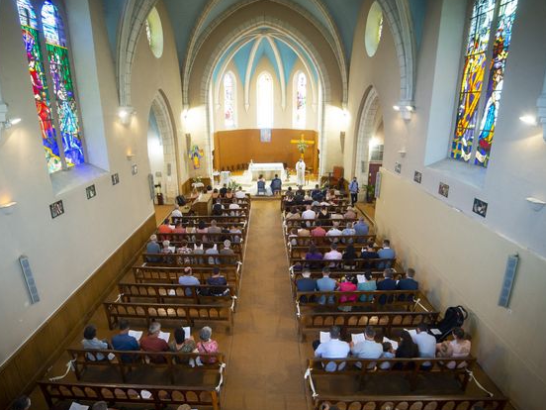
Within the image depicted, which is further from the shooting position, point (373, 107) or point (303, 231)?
point (373, 107)

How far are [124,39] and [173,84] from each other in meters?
6.32

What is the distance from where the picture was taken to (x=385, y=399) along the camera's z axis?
432 cm

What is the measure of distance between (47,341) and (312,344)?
15.8ft

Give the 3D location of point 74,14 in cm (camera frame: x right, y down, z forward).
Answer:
(-464, -445, 746)

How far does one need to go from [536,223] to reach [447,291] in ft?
8.96

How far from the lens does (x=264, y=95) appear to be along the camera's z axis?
2408 cm

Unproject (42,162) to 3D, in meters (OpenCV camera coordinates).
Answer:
(-4.29, -0.78, 5.93)

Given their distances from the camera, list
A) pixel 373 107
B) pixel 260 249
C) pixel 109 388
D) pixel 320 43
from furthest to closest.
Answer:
pixel 320 43
pixel 373 107
pixel 260 249
pixel 109 388

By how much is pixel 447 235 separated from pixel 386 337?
8.36ft

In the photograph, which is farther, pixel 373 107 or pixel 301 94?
pixel 301 94

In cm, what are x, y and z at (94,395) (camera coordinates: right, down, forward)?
(-265, 282, 482)

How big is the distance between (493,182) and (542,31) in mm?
2290

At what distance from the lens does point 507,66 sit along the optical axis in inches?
216

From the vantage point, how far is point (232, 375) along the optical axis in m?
5.55

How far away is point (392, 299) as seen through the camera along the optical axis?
6.93 m

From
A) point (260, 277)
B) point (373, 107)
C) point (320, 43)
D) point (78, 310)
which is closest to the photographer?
point (78, 310)

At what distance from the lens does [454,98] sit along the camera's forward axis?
7.90 m

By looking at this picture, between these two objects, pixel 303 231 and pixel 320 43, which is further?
pixel 320 43

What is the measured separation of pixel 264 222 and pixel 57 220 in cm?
769

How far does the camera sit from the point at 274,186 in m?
16.4

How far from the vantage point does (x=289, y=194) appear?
14159 mm

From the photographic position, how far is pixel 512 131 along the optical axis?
209 inches
